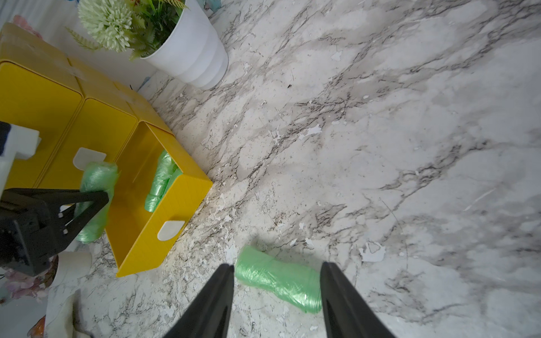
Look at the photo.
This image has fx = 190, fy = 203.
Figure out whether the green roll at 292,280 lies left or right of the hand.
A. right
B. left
A.
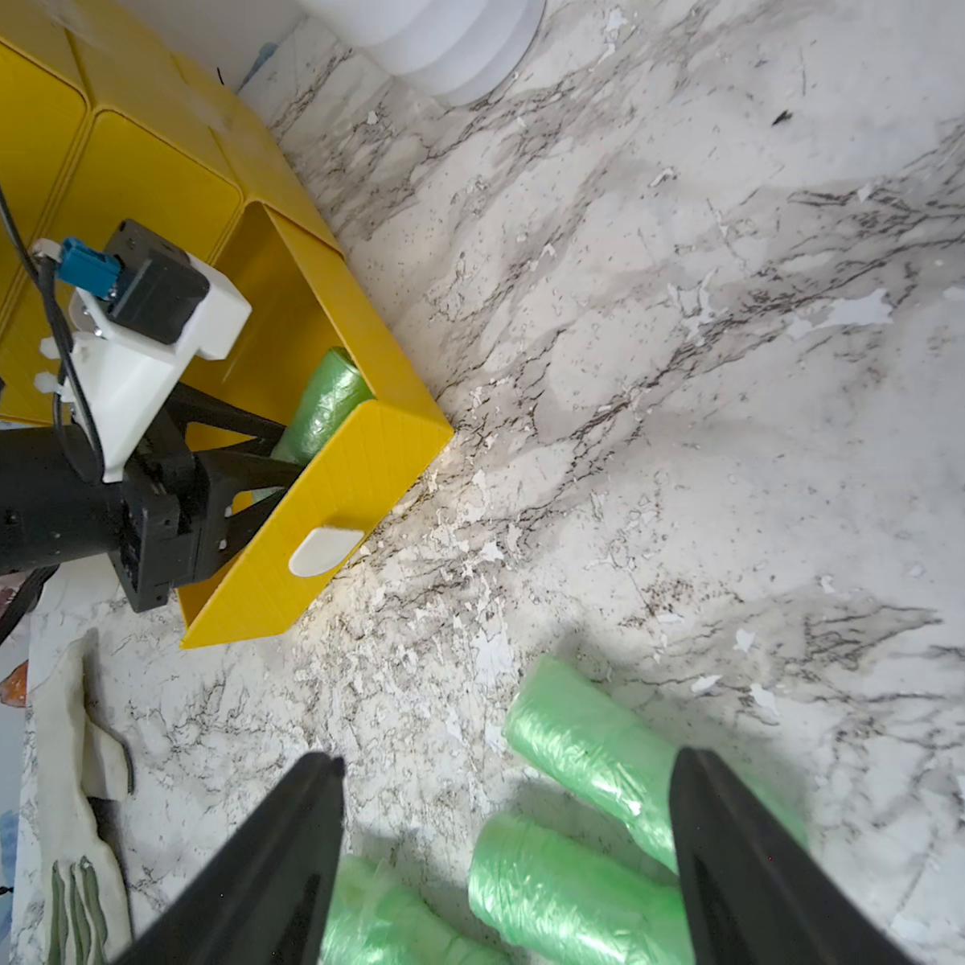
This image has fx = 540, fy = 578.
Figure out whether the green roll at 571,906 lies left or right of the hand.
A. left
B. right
B.
